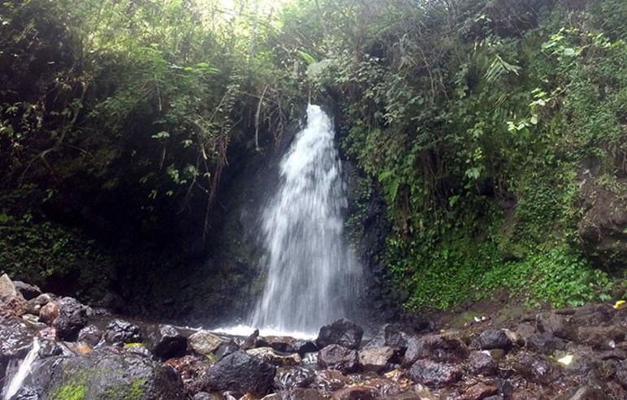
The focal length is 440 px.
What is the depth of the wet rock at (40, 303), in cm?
587.5
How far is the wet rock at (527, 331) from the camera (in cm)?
507.4
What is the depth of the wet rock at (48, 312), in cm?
553.9
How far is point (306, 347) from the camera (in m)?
5.707
